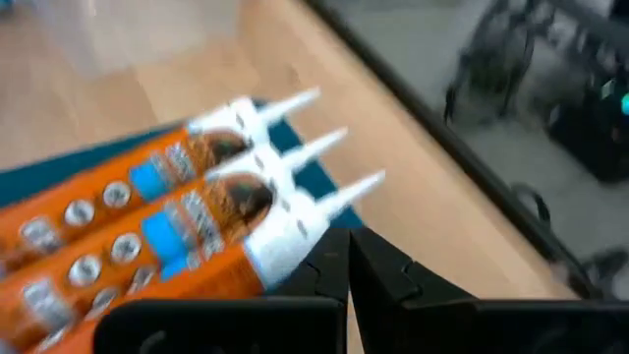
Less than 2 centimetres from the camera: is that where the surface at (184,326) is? no
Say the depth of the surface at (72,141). about 29.7 centimetres
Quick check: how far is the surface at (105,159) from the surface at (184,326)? about 23.3 centimetres
